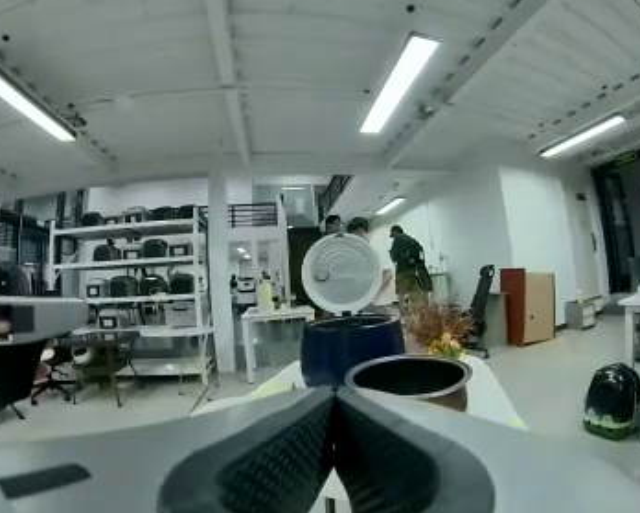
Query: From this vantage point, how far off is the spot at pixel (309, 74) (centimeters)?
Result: It's about 219.9 cm away.
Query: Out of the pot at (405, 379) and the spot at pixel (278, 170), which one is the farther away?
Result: That would be the spot at pixel (278, 170).
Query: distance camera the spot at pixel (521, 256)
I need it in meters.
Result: 3.122 m.
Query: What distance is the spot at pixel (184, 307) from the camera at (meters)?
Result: About 2.958 m.
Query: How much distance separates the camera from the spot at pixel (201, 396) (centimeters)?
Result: It's roughly 246.9 cm from the lens.
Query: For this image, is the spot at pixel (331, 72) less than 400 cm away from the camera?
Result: Yes
